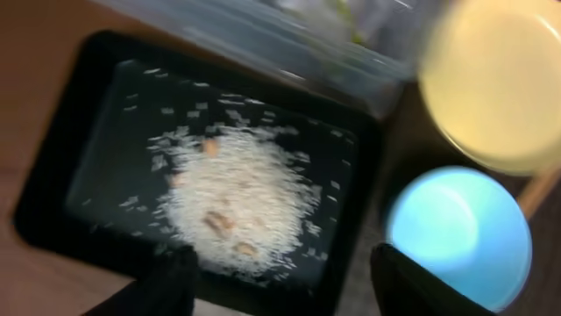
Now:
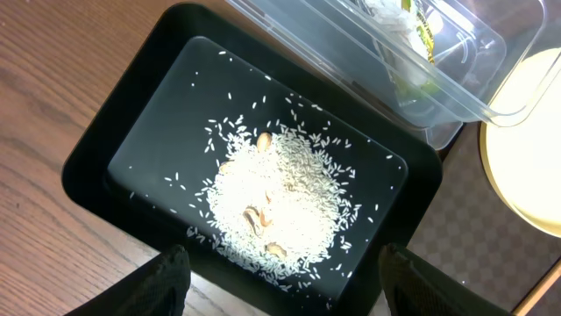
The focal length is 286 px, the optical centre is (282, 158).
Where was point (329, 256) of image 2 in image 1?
[300, 244]
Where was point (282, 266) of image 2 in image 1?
[256, 263]
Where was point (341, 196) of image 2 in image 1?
[299, 182]
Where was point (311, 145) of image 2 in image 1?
[259, 139]
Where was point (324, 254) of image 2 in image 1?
[295, 242]
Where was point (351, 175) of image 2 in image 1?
[305, 160]
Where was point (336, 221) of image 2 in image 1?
[299, 208]
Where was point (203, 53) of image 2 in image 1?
[135, 76]
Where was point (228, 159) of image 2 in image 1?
[178, 171]
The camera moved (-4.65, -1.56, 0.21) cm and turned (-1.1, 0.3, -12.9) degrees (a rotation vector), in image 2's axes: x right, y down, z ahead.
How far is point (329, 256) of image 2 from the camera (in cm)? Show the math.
Same point in image 1: (300, 244)
Lens distortion: small
With the camera's turn undone = (300, 244) rotated by (1.1, -0.3, 12.9) degrees = (279, 240)
Disparity in x = 279 - 329 = -50 px
Pixels from centre = 279 - 282 = -3 px
Depth = (focal length × move right - pixels from centre × move ahead) / disparity = (286 × (-4.65) - (-3) × 0.21) / (-50) = (-1329.9 - (-0.63)) / (-50) = -1329.27 / (-50) = 26.6 cm
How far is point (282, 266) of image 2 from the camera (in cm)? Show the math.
Same point in image 1: (256, 263)
Lens distortion: small
With the camera's turn undone = (256, 263) rotated by (1.1, -0.3, 12.9) degrees = (233, 248)
Disparity in x = 233 - 282 = -49 px
Pixels from centre = 233 - 282 = -49 px
Depth = (focal length × move right - pixels from centre × move ahead) / disparity = (286 × (-4.65) - (-49) × 0.21) / (-49) = (-1329.9 - (-10.29)) / (-49) = -1319.61 / (-49) = 26.9 cm
